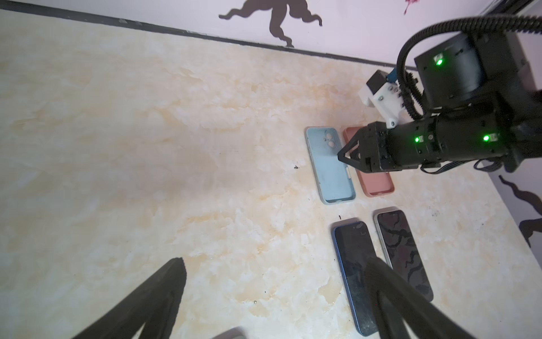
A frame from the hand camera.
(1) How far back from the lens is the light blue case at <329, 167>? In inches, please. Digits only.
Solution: 14.9
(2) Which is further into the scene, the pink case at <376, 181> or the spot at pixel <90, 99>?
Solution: pink case at <376, 181>
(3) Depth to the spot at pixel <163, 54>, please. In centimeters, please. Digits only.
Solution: 36.8
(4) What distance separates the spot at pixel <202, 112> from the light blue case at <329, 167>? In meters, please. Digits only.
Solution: 0.261
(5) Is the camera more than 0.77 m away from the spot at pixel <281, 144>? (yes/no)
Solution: no
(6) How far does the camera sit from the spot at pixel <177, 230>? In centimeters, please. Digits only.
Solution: 26.6
